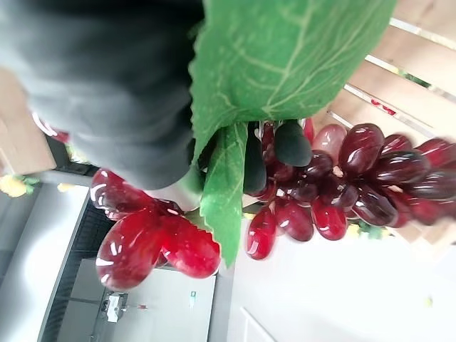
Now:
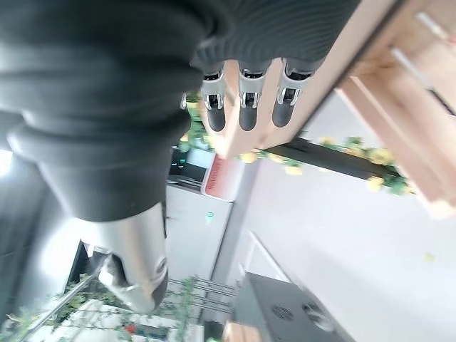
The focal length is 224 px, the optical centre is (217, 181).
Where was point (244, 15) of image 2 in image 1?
moved
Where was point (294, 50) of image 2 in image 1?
moved
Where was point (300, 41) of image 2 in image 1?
moved
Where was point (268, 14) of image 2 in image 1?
moved
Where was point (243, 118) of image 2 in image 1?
moved
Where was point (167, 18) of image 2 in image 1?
on the gripper
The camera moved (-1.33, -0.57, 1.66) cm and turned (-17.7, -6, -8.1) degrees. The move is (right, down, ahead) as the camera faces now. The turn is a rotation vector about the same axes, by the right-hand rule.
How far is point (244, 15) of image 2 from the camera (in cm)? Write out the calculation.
Match in image 1: it moved, so can't triangulate
Estimated depth ≈ 6.8 cm
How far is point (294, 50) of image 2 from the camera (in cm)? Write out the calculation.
Match in image 1: it moved, so can't triangulate
Estimated depth ≈ 8.5 cm
